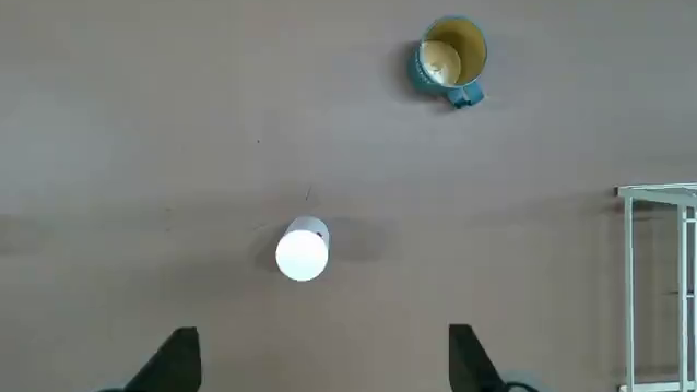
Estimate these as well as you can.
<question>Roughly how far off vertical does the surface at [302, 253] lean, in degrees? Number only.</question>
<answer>89</answer>
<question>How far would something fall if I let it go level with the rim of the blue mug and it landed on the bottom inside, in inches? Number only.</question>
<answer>3.3</answer>
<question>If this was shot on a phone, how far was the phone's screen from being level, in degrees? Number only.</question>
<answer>6</answer>
